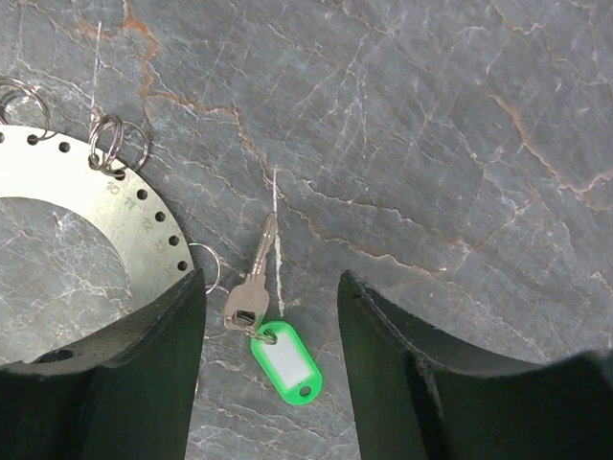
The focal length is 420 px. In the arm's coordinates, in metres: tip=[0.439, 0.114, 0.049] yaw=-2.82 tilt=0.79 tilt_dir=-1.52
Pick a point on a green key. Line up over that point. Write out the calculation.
Green key: at (284, 358)
Going straight down, the gripper lands at: (250, 258)
Gap right in the picture ≈ 0.016 m
Gap up in the picture ≈ -0.047 m
Picture right, in the arm's axes = (cos(yaw), sin(yaw)) = (cos(-2.82), sin(-2.82)) = (-0.949, -0.316)
Picture up, in the arm's axes = (-sin(yaw), cos(yaw)) = (0.316, -0.949)
Move = gap right × picture right + gap up × picture up = 0.016 × (-0.949, -0.316) + (-0.047) × (0.316, -0.949) = (-0.030, 0.040) m
Goal = tip + move = (0.439, 0.114) + (-0.030, 0.040) = (0.409, 0.154) m
Length of the move = √((-0.030)² + 0.040²) = 0.050 m
Lined up before moving (within 0.02 m)? 0.050 ≥ 0.02, so no
